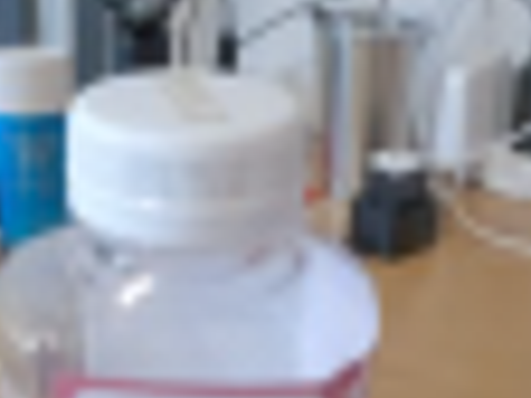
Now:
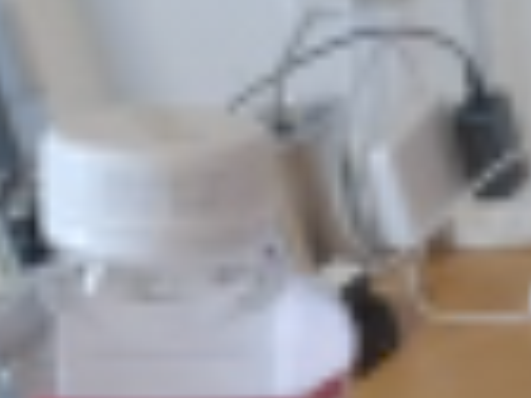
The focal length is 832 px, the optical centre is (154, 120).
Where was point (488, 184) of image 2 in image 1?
[526, 140]
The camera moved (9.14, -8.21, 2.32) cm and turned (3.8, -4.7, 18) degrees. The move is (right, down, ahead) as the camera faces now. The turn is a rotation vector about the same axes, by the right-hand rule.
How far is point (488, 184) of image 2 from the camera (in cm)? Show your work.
Same point in image 1: (526, 140)
Lens distortion: too large to triangulate
Depth by eye ≈ 50.6 cm
